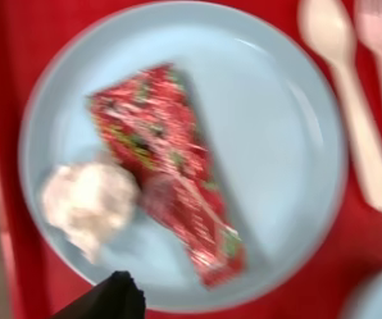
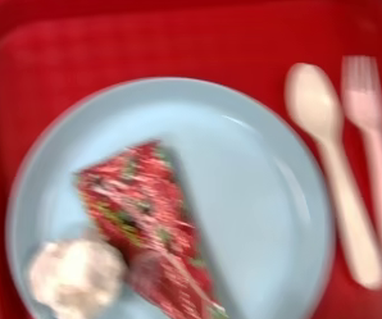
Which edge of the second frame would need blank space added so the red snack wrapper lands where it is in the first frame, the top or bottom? bottom
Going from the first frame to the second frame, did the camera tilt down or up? up
